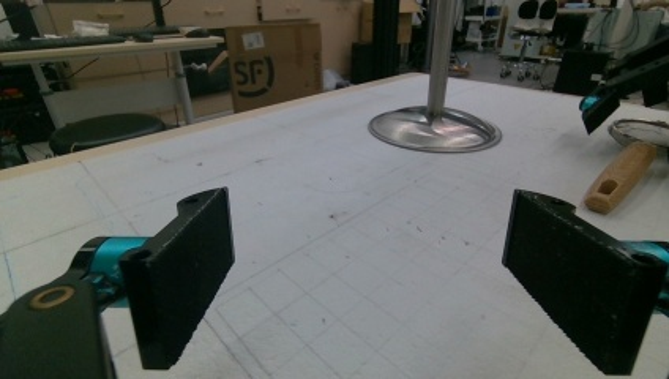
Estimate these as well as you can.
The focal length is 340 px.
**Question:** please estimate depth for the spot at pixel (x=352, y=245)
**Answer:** 210 mm

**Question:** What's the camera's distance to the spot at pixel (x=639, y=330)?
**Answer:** 50 mm

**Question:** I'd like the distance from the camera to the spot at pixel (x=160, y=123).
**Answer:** 1125 mm

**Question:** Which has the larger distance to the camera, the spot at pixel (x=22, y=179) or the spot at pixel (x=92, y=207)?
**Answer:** the spot at pixel (x=22, y=179)

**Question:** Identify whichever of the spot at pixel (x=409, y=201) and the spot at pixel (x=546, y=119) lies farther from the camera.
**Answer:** the spot at pixel (x=546, y=119)

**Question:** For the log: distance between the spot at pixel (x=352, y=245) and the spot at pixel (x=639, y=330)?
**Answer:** 164 mm

